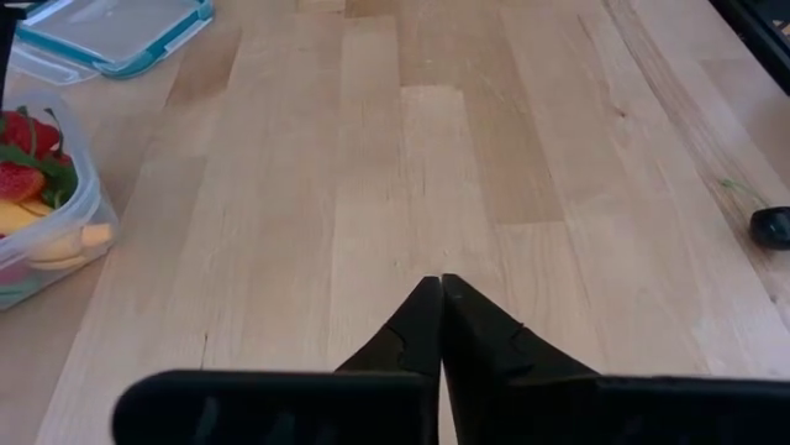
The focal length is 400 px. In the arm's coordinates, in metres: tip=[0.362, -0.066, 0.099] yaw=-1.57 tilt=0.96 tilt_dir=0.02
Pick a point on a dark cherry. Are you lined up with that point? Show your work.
Dark cherry: pixel (769, 226)
Spot straight below the gripper: (427, 389)
Error right in the picture ≈ 0.191 m
Error up in the picture ≈ 0.077 m
Picture right, in the arm's axes = (cos(yaw), sin(yaw)) = (cos(-1.57), sin(-1.57)) = (0.001, -1.000)
Picture up, in the arm's axes = (-sin(yaw), cos(yaw)) = (1.000, 0.001)
Move = error right · picture right + error up · picture up = 0.191 · (0.001, -1.000) + 0.077 · (1.000, 0.001) = (0.077, -0.191) m
New position = tip + move = (0.362, -0.066) + (0.077, -0.191) = (0.439, -0.257) m
Length of the move = √(0.077² + (-0.191)²) = 0.206 m
Lined up (within 0.02 m)? 0.206 ≥ 0.02, so no
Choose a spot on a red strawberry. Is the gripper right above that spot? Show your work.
Red strawberry: pixel (22, 181)
Spot straight below the gripper: (427, 389)
Error right in the picture ≈ -0.225 m
Error up in the picture ≈ 0.103 m
Picture right, in the arm's axes = (cos(yaw), sin(yaw)) = (cos(-1.57), sin(-1.57)) = (0.001, -1.000)
Picture up, in the arm's axes = (-sin(yaw), cos(yaw)) = (1.000, 0.001)
Move = error right · picture right + error up · picture up = -0.225 · (0.001, -1.000) + 0.103 · (1.000, 0.001) = (0.103, 0.225) m
New position = tip + move = (0.362, -0.066) + (0.103, 0.225) = (0.465, 0.159) m
Length of the move = √(0.103² + 0.225²) = 0.247 m
Lined up (within 0.02 m)? 0.247 ≥ 0.02, so no
